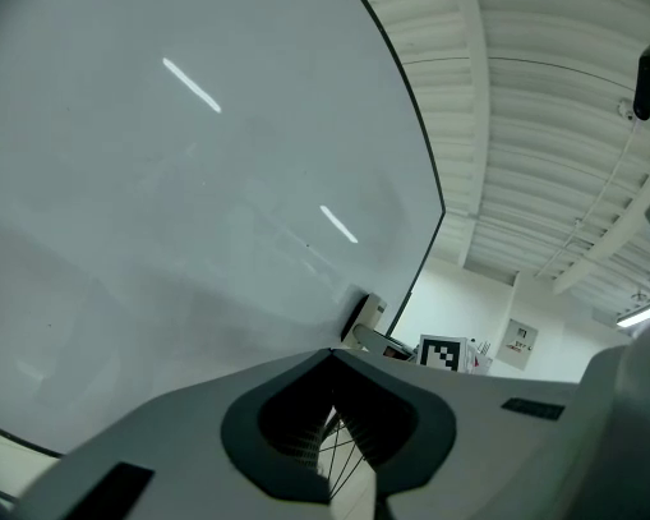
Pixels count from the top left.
The eraser at (367,313) lies at roughly 14.2 inches from the camera.
The z-distance from the camera to point (386,191) is 13.8 inches.
The range from the camera to point (512,224) is 66.0 inches.
